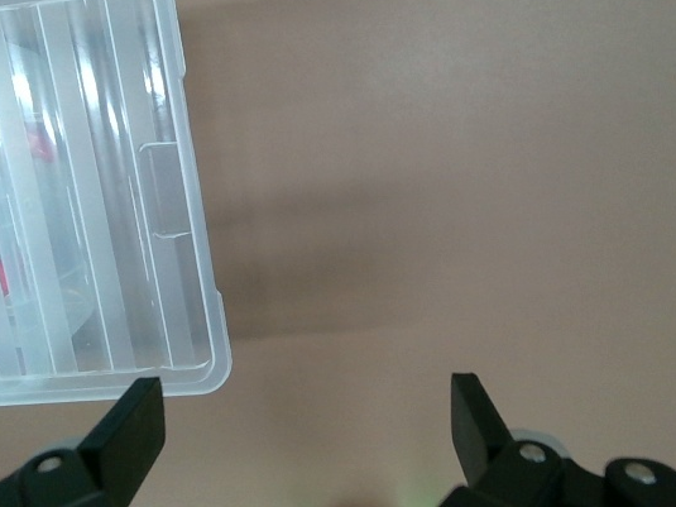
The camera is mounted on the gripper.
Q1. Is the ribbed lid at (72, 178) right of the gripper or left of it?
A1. Looks like left.

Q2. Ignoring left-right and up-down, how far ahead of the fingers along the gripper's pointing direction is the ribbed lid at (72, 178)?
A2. Around 32.1cm forward.

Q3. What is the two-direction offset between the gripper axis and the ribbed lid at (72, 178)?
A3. Move 24.8cm left and 4.9cm up.

